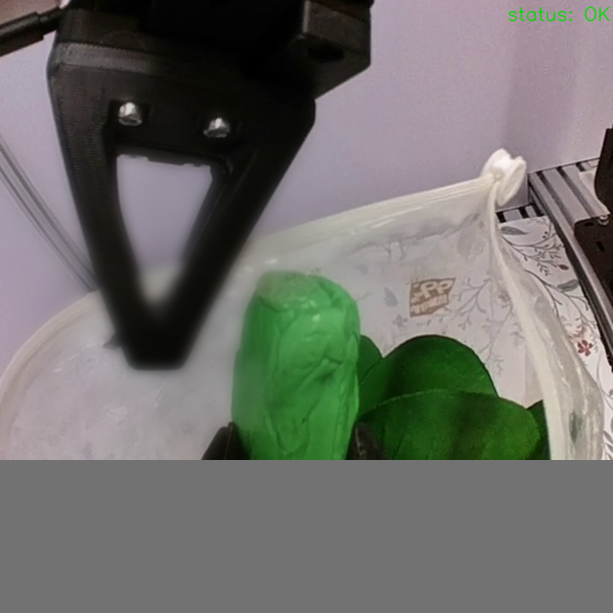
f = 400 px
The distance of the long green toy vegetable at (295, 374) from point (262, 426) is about 1.4 cm.
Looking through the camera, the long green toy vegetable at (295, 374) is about 7.2 cm away.
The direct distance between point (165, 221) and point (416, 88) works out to 39.6 cm.
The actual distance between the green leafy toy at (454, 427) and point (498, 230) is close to 34.8 cm.
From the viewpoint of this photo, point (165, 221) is 57.6 cm away.
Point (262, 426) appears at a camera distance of 7.4 cm.
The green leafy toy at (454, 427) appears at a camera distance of 10.9 cm.
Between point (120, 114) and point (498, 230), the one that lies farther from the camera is point (498, 230).
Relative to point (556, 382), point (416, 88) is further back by 16.7 cm.
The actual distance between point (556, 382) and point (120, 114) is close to 32.6 cm.
